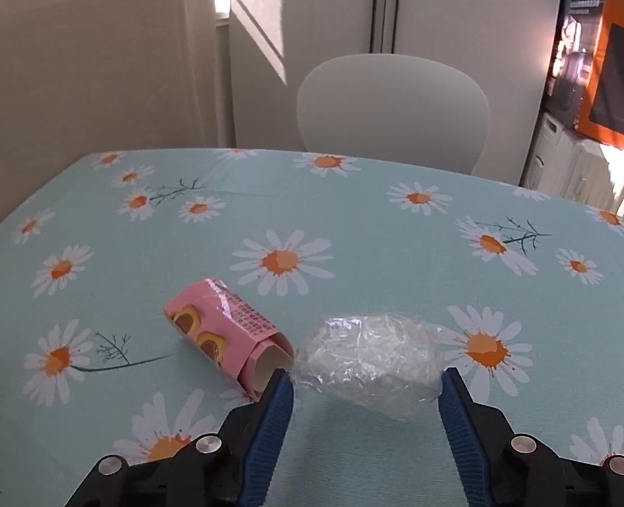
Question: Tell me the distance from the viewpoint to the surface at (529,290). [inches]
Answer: 7.6 inches

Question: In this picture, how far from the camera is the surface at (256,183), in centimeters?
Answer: 31.0 centimeters

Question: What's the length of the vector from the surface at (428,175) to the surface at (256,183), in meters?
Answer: 0.161 meters

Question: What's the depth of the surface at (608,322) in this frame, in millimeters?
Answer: 165 millimeters

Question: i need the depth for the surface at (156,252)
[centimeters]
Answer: 23.7 centimeters

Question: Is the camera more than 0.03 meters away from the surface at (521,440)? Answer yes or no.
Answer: yes

